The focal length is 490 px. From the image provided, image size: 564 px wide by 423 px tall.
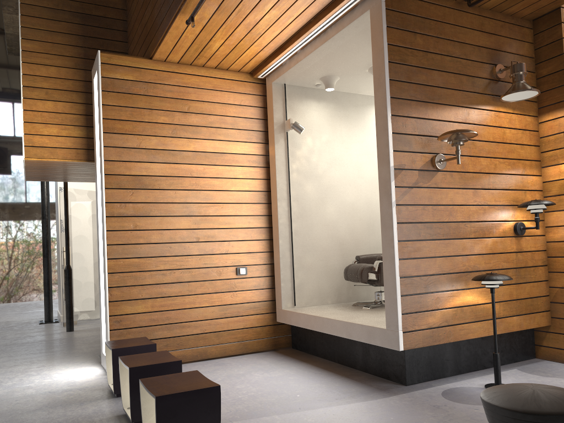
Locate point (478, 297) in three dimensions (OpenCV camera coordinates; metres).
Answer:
(1.59, 0.49, 3.94)

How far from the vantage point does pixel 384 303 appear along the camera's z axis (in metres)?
5.07

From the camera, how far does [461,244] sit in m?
3.88

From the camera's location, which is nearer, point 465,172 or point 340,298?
point 465,172

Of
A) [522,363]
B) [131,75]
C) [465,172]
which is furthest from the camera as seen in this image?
[131,75]

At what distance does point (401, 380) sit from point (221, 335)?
2.01 meters

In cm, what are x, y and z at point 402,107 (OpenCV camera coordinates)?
(91, -97, 367)

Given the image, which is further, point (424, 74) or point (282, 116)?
point (282, 116)

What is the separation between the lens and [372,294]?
5760 mm

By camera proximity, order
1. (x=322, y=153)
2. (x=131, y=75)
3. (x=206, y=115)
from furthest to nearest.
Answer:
(x=322, y=153) → (x=206, y=115) → (x=131, y=75)

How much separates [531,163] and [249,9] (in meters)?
2.77

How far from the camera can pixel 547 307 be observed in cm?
432

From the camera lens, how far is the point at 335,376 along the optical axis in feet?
13.7

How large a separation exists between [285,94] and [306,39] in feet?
3.11

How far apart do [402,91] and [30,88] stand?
13.6 ft

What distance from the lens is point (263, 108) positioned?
5.43 metres

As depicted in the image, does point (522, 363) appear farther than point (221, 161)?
No

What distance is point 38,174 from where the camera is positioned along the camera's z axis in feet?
20.8

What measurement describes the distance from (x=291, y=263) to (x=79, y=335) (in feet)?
12.3

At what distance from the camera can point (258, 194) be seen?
535 cm

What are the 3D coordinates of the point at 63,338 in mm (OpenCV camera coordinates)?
(-3077, 1445, 6873)

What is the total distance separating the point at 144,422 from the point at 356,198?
3.71 m

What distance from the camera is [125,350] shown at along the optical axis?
3.81m
